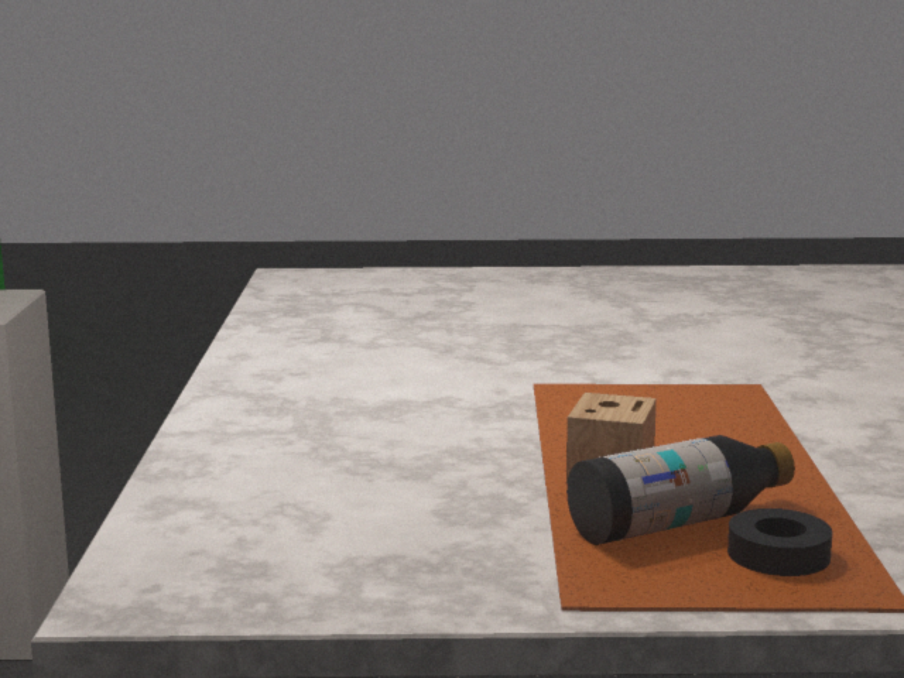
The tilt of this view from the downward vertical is 75 deg.
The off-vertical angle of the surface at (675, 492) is 16 deg.
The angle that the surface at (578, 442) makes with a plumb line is 0 deg.
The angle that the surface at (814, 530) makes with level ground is 1 deg.
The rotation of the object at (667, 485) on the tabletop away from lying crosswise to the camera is 27 deg.
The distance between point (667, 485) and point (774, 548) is 8 centimetres.
